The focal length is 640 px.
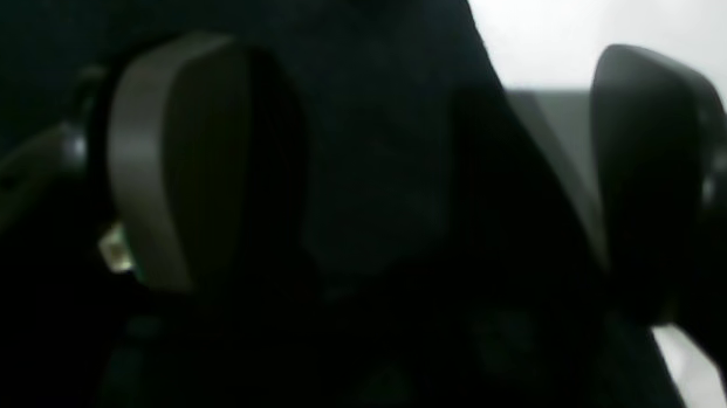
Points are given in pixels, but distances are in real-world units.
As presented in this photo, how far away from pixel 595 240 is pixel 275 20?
75mm

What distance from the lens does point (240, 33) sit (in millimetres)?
132

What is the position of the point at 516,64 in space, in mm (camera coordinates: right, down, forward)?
(30, -27, 122)

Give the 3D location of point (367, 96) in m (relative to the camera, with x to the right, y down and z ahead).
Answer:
(0.001, -0.022, 0.127)

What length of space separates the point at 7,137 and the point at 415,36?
8.1cm

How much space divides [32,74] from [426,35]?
7.8 centimetres

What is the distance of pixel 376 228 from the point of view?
0.122 metres

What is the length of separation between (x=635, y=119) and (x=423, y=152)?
1.88 inches

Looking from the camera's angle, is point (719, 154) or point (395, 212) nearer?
point (719, 154)

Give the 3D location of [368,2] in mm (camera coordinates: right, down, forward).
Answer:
(1, -40, 124)

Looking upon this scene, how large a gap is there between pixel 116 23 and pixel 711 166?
4.49 inches

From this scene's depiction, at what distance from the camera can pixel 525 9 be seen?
0.120 m

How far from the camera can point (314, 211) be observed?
12.0cm

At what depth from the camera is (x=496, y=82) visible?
122 millimetres

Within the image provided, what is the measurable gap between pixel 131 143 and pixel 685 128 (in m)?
0.067

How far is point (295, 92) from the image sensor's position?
0.130 m

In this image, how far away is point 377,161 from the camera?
12.8 centimetres

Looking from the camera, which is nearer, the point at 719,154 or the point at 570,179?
the point at 719,154

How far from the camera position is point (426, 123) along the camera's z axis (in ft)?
0.411

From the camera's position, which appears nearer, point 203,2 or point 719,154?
point 719,154

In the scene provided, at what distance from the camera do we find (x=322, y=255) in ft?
0.378
